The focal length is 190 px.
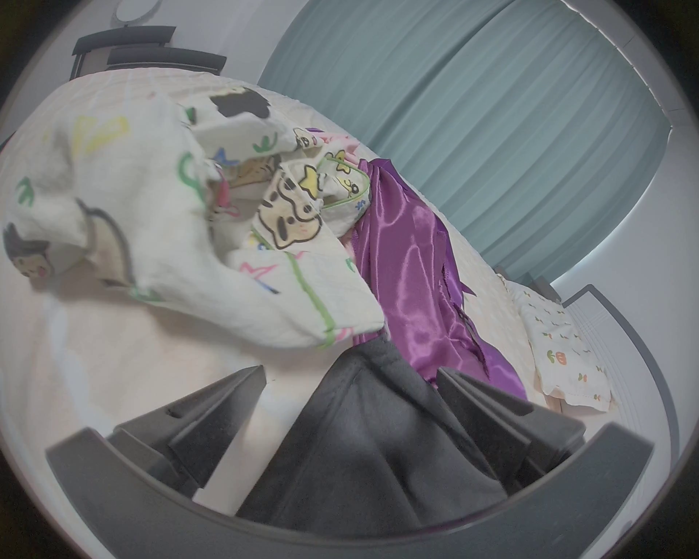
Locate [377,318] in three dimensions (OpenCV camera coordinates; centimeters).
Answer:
(1.3, 1.7, 8.1)

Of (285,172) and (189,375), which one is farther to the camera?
(285,172)

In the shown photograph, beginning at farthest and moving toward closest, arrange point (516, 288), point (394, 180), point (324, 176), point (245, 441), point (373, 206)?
point (516, 288)
point (394, 180)
point (373, 206)
point (324, 176)
point (245, 441)

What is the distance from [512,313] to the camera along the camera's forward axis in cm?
53.8

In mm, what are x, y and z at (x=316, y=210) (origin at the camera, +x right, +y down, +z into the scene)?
(-21, -44, 114)

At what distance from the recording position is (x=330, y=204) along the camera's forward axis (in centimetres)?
14.1

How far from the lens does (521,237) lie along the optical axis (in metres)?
0.974

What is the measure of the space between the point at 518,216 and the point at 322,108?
5.530 feet

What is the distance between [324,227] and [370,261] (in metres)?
0.051

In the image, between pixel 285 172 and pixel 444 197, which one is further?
pixel 444 197

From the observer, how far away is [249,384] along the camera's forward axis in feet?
0.234

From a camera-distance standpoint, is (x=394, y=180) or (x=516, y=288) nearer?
(x=394, y=180)

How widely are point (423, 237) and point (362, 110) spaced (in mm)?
1528

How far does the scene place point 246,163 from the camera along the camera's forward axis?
0.296 feet

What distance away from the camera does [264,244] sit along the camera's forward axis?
11.0 cm

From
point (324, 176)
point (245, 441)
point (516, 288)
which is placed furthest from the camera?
point (516, 288)

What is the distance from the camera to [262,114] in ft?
0.258

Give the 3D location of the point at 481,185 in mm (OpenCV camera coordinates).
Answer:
(851, -605, 981)

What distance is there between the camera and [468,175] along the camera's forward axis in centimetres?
99.4

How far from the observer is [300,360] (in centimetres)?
10.0

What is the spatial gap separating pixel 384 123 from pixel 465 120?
1.752 ft

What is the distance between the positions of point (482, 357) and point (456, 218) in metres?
1.294

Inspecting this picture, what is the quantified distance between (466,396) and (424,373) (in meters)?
0.047
